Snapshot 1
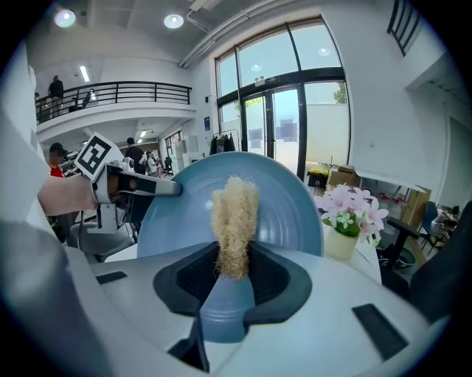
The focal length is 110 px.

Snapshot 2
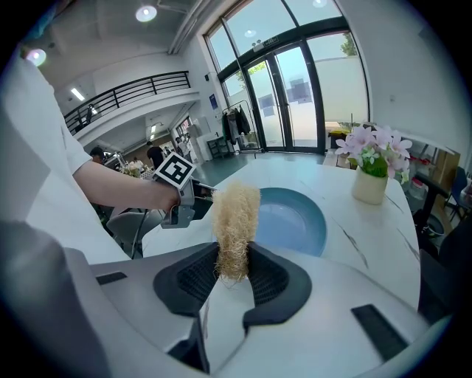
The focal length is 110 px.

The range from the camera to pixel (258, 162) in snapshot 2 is 0.61 m.
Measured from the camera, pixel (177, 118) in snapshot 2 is 4.71 m away.
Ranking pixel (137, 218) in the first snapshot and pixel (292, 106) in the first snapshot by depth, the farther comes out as pixel (292, 106) in the first snapshot.
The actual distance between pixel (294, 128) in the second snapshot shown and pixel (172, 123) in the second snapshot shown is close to 5.72 m.
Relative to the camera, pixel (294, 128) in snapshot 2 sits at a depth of 2.23 m.
